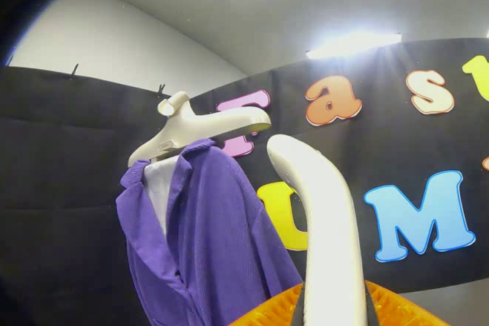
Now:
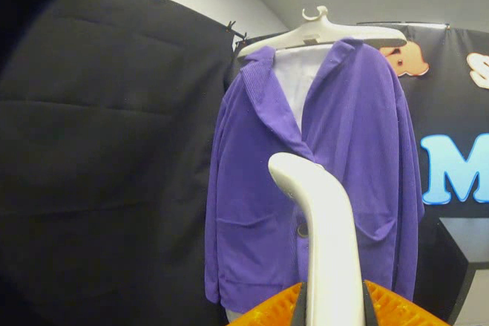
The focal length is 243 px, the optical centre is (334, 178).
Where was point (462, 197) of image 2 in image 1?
[420, 250]
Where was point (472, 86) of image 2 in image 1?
[416, 115]
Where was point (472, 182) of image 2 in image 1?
[429, 232]
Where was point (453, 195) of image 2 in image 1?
[410, 249]
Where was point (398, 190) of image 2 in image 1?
hidden
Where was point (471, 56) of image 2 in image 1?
[411, 77]
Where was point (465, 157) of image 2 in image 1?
[417, 206]
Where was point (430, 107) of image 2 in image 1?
[369, 153]
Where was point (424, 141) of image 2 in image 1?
[367, 196]
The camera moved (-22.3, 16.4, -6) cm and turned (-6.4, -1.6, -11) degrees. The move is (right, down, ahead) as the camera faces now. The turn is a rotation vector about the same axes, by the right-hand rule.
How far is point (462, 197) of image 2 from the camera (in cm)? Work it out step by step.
Match in image 1: (420, 250)
Lens distortion: too large to triangulate
Depth ≈ 84.8 cm
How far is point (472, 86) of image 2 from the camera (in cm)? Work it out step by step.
Match in image 1: (416, 115)
Lens distortion: too large to triangulate
Depth ≈ 86.8 cm
